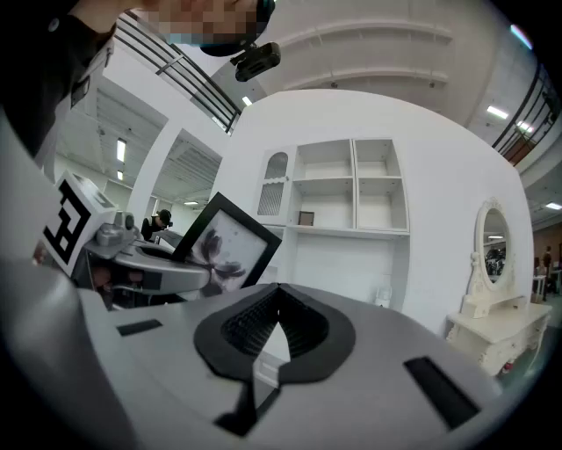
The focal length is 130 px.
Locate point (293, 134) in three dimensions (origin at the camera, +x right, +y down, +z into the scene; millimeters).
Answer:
(149, -999, 1352)

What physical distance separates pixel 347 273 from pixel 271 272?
57.9cm

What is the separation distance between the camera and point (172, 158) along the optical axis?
2.133m

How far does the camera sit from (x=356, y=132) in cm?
101.7

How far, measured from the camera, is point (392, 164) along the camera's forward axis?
0.696 meters

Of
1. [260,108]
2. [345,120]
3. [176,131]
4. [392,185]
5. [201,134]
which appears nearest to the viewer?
[392,185]

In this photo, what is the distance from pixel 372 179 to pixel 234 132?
232.6 centimetres

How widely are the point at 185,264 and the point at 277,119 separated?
2041mm

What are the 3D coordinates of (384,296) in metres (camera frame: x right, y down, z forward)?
(0.571, 0.413, 0.566)

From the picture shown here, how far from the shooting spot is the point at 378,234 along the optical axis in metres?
0.614

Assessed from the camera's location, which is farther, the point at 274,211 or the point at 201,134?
the point at 201,134

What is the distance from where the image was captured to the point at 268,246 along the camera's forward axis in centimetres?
18.6

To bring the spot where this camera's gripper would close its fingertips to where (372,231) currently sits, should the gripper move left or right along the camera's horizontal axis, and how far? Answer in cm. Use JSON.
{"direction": "right", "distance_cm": 47.5}

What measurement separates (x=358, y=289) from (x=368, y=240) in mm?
337

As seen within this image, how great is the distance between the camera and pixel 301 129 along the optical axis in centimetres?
131.7

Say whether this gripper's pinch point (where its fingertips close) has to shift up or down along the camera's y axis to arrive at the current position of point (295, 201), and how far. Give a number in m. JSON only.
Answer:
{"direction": "up", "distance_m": 0.196}

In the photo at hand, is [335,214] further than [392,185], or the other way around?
[335,214]

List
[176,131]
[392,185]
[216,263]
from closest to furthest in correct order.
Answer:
[216,263] < [392,185] < [176,131]

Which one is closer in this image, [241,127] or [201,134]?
[201,134]

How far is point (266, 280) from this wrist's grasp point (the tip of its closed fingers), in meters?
1.042

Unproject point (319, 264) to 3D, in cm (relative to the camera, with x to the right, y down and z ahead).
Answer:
(27.8, 31.2, 91.2)

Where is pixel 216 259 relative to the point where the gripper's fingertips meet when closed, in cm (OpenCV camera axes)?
(-7.4, -0.5, 4.9)

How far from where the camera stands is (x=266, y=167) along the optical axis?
39.73 inches

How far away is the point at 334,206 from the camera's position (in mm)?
950

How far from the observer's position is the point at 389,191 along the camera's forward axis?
2.375 ft

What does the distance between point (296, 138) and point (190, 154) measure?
2.033 metres

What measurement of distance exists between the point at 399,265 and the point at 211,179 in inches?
141.49
